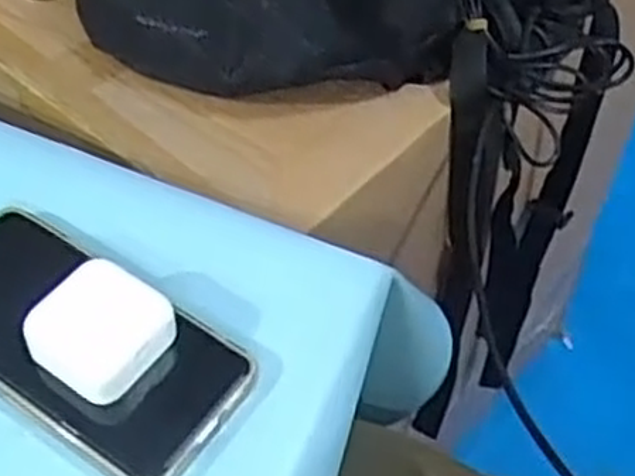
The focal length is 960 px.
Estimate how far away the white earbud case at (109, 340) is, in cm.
43.6
